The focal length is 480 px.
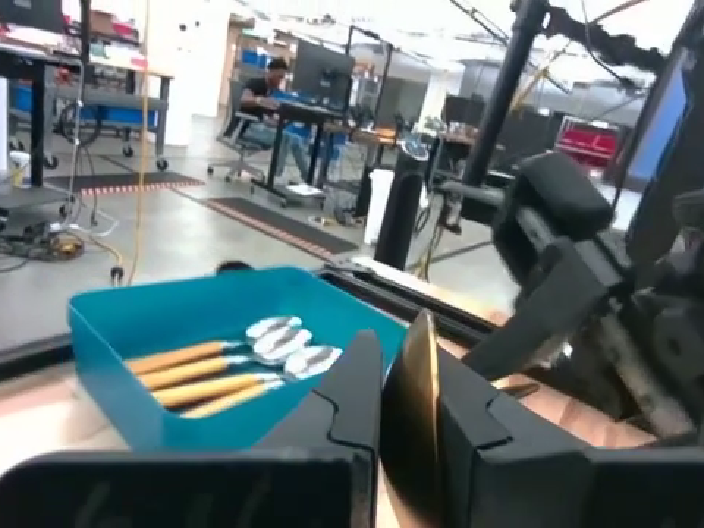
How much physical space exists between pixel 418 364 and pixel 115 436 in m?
0.328

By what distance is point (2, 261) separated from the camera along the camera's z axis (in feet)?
7.720

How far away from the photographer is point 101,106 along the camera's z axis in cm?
385.2

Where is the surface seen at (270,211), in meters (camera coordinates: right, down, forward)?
(-0.741, -0.473, 4.323)

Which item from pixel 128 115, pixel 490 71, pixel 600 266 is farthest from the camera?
pixel 490 71

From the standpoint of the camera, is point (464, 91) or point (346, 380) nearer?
point (346, 380)

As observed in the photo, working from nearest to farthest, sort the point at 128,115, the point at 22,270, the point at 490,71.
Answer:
the point at 22,270 → the point at 128,115 → the point at 490,71

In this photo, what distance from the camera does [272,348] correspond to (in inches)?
18.63

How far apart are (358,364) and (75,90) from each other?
3672 millimetres

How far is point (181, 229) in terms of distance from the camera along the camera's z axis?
11.079 feet

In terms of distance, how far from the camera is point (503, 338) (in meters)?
0.179

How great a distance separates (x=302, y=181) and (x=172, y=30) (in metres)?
2.192

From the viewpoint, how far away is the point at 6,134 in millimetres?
3028

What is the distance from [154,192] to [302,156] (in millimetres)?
1576

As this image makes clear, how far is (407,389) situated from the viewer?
0.084 m

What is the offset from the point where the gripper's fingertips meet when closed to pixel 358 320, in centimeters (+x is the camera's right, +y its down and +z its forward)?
(-0.3, 3.8, 37.6)

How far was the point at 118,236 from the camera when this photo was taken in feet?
9.821

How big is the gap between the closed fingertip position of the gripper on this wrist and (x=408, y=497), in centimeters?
3.6

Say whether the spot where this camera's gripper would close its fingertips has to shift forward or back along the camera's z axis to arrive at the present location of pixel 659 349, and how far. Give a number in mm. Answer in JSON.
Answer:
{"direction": "forward", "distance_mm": 60}

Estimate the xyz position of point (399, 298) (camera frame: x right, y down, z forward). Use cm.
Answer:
(6.8, 4.9, 68.1)

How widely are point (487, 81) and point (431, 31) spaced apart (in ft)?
2.716

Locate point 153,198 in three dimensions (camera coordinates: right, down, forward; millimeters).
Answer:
(-1634, -536, 3884)

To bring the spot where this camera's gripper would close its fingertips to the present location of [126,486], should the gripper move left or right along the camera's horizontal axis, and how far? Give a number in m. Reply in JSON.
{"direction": "left", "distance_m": 0.026}

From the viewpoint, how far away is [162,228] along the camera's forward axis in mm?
3324

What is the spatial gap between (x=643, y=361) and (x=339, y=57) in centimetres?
460.0

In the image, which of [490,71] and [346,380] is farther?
[490,71]

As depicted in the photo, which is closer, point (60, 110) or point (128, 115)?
point (60, 110)
